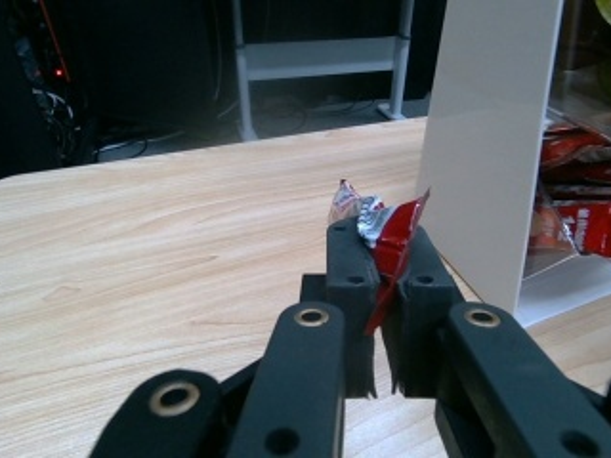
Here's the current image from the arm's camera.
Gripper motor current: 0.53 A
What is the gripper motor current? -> 0.53 A
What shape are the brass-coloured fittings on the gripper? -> They are round rings.
What distance separates the point at (510, 205) from the red sachet at (390, 237), in mm? Roughly is fine. Just the number. -> 170
I want to know how far the dispenser box at (487, 144) is from the point at (485, 75). Answer in mm. Roughly is fine. Just the number. -> 38
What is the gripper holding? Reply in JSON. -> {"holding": "red and silver packet"}
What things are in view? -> Gripper, wooden table, red and silver packets, white container, metal frame, cables
